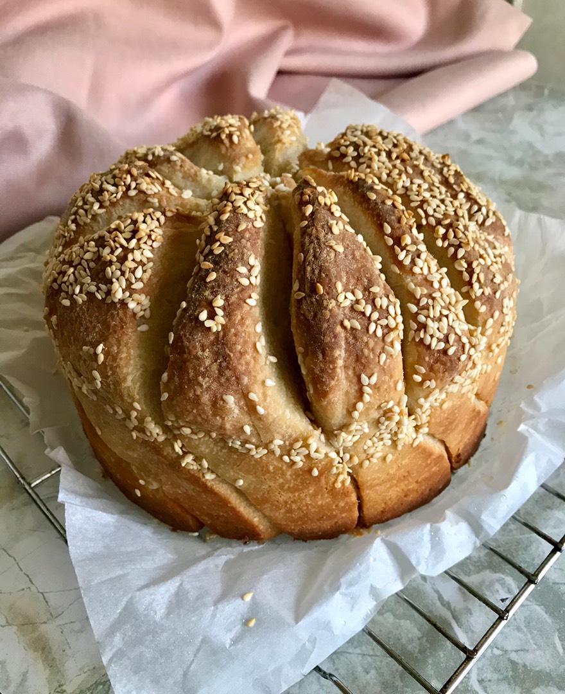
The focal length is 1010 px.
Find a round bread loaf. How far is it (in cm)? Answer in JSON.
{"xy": [280, 324], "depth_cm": 41.9}
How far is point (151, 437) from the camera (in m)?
0.42
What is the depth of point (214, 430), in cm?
40.4
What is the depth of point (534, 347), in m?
0.52
